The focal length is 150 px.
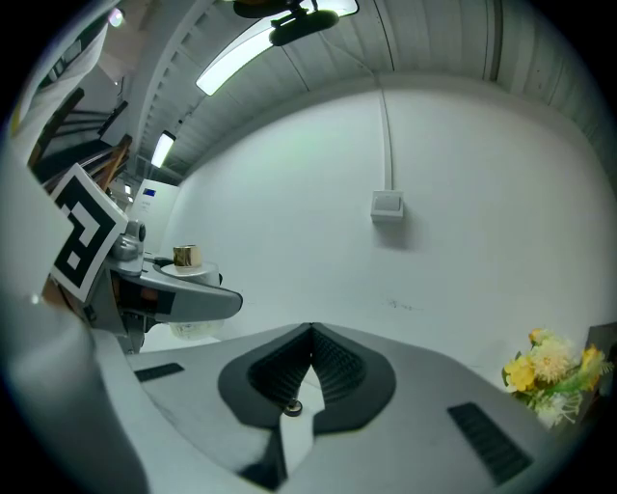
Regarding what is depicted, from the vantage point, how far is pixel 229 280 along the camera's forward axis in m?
0.649

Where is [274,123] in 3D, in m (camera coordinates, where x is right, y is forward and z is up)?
(-0.288, 0.915, 0.952)

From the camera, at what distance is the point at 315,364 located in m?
0.095

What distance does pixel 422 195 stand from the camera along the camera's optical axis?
0.367m

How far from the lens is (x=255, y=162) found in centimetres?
83.0

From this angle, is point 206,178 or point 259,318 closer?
point 259,318

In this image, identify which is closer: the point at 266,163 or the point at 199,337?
the point at 199,337

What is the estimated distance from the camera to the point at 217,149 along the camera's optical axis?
1.446 metres

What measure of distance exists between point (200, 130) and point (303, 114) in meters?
1.681

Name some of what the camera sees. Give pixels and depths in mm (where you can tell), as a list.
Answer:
- bottle (188, 258): 121 mm
- cable box (388, 205)

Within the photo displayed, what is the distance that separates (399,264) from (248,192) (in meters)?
0.804

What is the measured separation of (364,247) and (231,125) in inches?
80.84

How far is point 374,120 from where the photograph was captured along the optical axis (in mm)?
518

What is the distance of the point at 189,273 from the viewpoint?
0.368 feet

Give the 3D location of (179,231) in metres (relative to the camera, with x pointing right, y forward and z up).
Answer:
(-1.434, 1.273, 0.178)

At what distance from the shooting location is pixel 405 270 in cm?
34.6

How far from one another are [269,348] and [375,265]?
0.372 metres

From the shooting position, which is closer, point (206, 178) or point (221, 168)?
point (221, 168)
